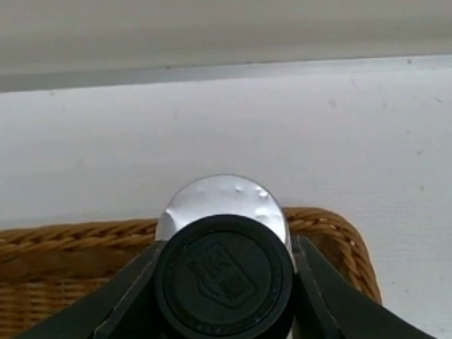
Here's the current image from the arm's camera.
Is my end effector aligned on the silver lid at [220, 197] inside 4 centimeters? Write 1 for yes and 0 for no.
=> 0
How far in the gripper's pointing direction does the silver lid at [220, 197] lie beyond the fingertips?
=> about 66 millimeters
